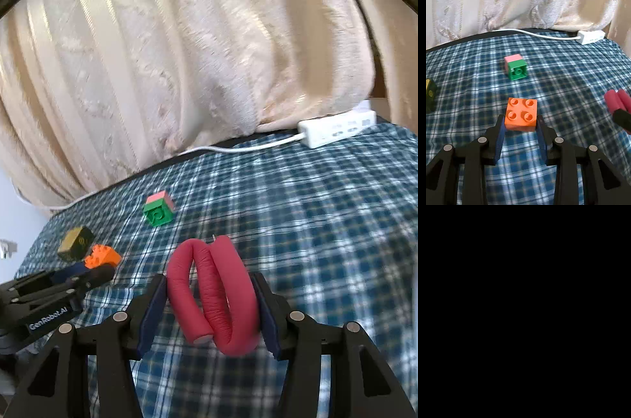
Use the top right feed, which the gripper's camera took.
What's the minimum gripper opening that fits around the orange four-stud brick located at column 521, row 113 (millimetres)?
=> 31 millimeters
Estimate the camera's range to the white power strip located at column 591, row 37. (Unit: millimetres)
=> 337 millimeters
